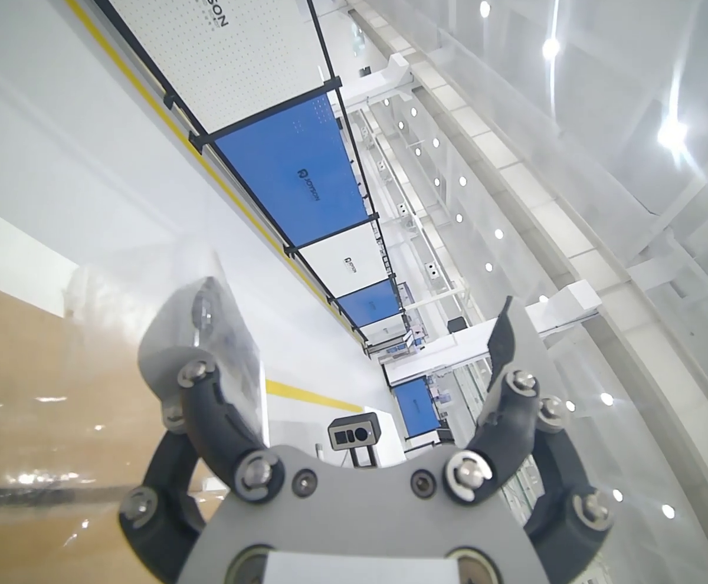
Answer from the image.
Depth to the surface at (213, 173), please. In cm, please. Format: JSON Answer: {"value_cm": 222.2}
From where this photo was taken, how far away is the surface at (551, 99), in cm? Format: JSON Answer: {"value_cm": 410.7}
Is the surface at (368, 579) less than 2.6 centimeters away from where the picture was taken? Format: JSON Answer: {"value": false}
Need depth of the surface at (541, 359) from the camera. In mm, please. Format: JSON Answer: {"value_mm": 88}
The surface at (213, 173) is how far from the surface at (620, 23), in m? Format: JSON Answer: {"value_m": 5.045}
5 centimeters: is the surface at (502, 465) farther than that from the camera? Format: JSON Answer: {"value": true}
